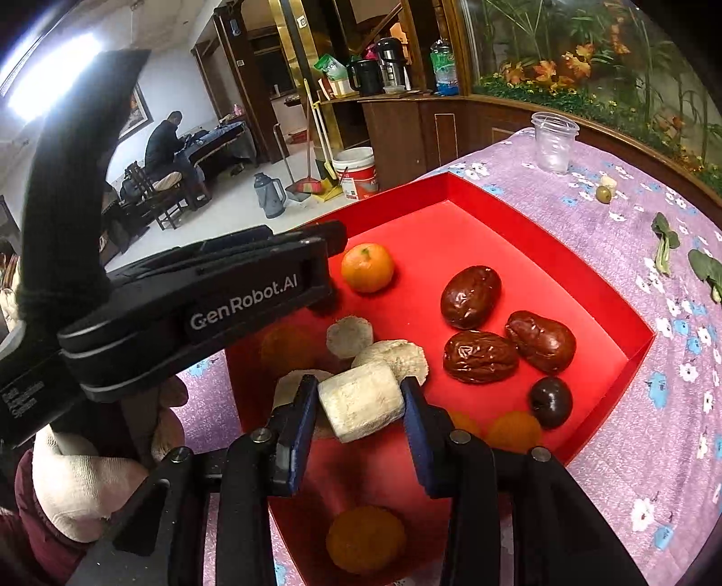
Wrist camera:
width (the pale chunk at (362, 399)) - 3.0 centimetres
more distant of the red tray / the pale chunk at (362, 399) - the red tray
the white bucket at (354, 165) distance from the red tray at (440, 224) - 165.8 centimetres
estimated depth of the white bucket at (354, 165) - 163.9 centimetres
